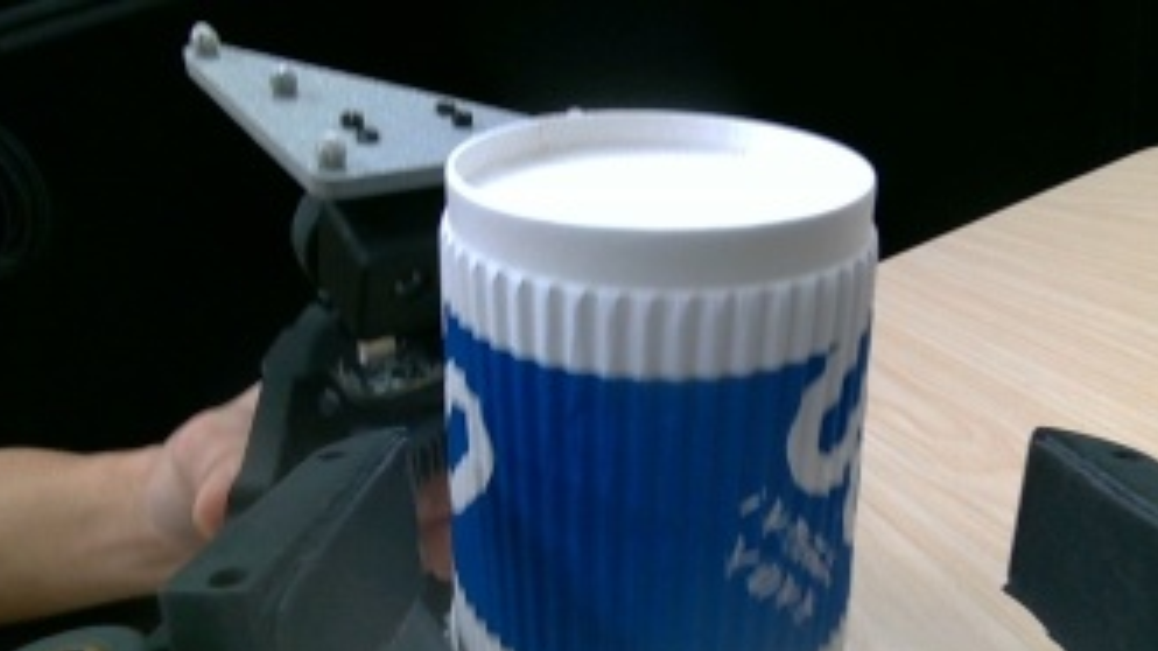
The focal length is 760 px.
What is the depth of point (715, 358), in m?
0.072
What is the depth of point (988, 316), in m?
0.435
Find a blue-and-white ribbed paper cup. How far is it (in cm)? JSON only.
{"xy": [659, 250], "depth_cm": 6.8}
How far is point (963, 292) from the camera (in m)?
0.467
